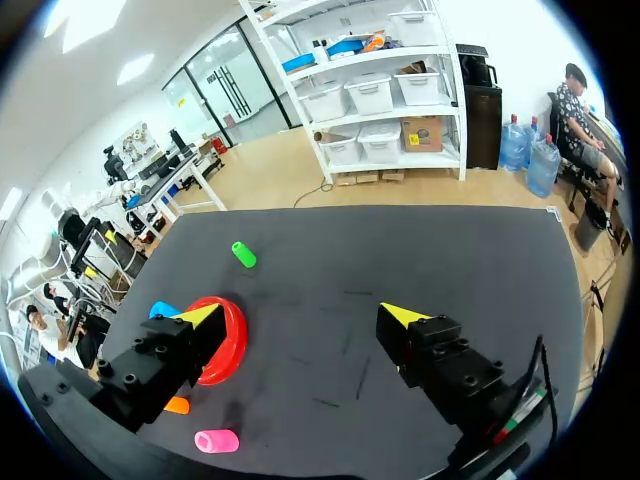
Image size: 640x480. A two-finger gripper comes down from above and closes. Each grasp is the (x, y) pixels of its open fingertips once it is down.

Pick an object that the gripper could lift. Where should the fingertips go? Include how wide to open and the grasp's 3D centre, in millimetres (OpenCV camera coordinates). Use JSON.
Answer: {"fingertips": [[237, 264], [254, 247]], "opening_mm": 47, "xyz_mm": [-121, 45, 401]}

